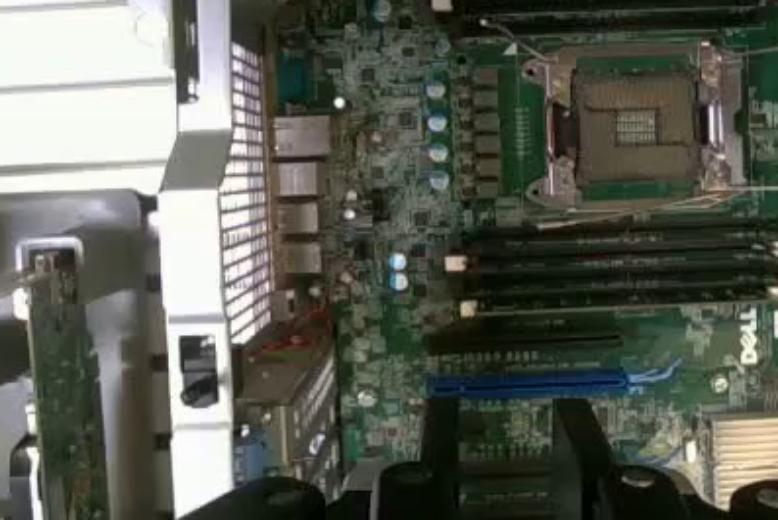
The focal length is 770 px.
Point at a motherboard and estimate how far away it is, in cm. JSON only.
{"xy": [618, 169], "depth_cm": 35.4}
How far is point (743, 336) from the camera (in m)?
0.358
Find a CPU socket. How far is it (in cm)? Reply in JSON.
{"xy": [639, 114], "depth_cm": 35.5}
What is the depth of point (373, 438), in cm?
36.0
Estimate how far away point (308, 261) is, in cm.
34.1
